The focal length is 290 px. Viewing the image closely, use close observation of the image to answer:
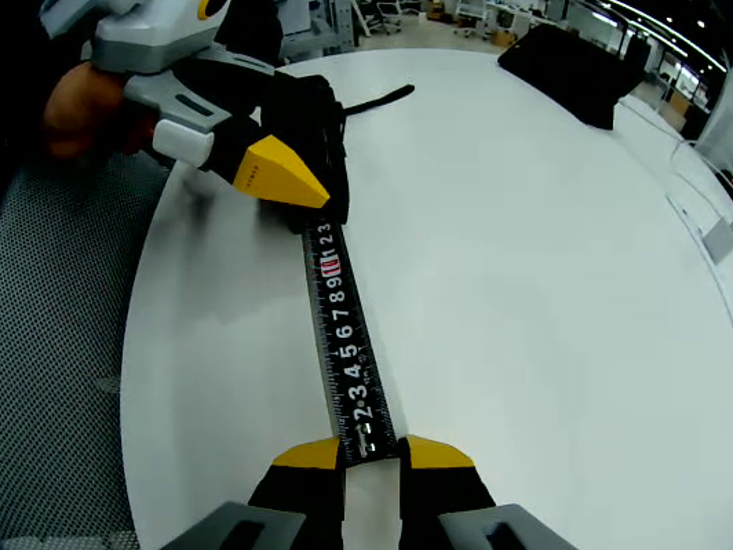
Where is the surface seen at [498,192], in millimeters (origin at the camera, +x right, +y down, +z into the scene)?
(99, -64, 200)

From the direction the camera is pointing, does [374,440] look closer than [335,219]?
Yes

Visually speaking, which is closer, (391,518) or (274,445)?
(391,518)

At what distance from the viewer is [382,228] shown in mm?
188

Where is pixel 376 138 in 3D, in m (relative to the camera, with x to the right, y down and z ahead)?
(0.009, -0.122, 0.240)

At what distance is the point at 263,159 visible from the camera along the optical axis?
12.7cm

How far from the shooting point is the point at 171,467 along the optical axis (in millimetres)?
115

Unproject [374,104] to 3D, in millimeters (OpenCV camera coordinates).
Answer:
(7, -184, 275)

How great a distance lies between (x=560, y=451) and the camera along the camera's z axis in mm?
109

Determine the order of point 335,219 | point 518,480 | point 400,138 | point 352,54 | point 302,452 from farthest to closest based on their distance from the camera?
point 352,54 > point 400,138 > point 335,219 > point 518,480 > point 302,452

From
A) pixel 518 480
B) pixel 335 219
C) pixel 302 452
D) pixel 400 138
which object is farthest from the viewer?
pixel 400 138

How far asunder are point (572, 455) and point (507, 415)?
51 millimetres

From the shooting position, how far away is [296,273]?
0.573 ft

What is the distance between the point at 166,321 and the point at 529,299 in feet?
0.772

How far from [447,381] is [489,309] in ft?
0.158

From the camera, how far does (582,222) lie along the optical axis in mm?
182

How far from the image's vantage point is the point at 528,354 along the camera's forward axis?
0.139 metres

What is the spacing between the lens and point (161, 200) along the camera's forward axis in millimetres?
234

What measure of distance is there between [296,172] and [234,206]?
10.2 centimetres

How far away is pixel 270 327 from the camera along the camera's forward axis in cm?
15.8

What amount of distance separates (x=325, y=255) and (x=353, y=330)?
0.051 meters

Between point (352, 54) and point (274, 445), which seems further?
point (352, 54)

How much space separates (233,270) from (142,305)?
85 millimetres
